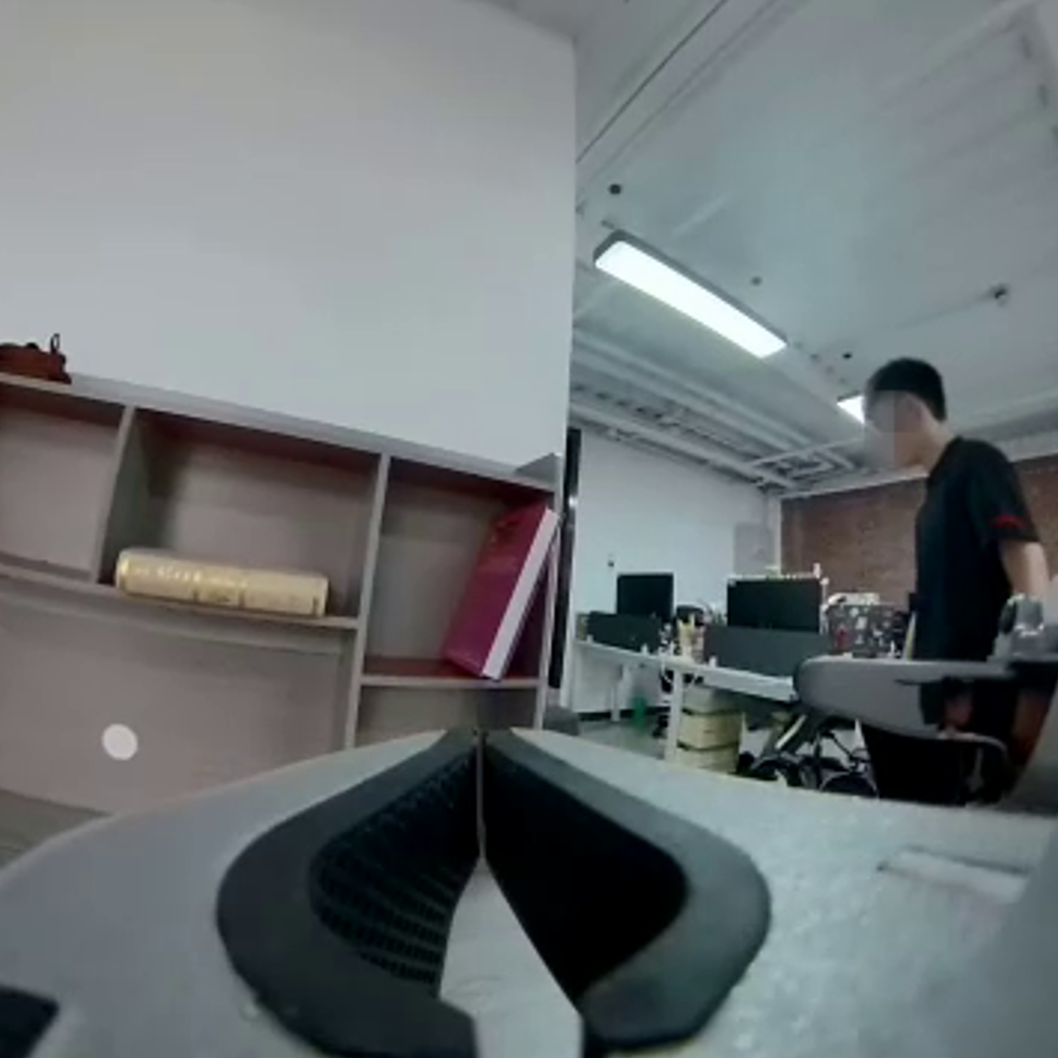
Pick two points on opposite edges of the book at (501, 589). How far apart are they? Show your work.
Real size ≈ 25.8 cm
Endpoints: (467, 675), (537, 501)
Size in the image = sqrt((537 - 467)^2 + (675 - 501)^2) = 188 px
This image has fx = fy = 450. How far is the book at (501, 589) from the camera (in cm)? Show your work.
Depth = focal length * real size / size in the image = 450 * 25.8 / 188 = 61.8 cm
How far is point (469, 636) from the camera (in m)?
0.62
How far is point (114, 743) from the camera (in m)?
0.48
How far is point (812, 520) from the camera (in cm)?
478.9
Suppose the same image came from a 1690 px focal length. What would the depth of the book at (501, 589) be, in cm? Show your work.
Depth = focal length * real size / size in the image = 1690 * 25.8 / 188 = 231.9 cm
